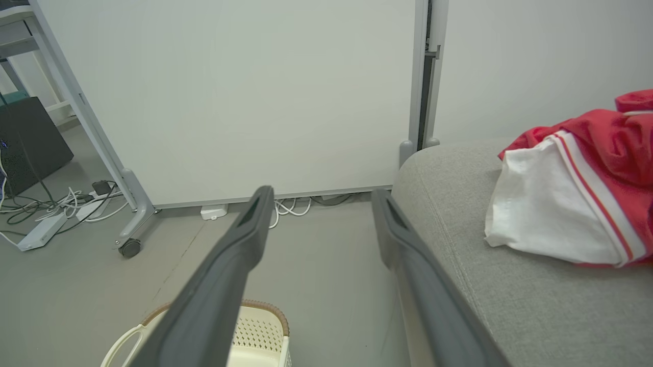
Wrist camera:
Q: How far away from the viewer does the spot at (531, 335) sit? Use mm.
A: 192 millimetres
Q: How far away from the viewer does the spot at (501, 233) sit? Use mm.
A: 246 millimetres
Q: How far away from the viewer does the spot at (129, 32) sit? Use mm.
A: 622 millimetres
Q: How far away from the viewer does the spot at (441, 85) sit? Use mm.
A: 675 millimetres
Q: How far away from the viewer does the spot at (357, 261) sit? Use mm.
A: 704 millimetres
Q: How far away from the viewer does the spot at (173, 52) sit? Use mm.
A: 647 millimetres
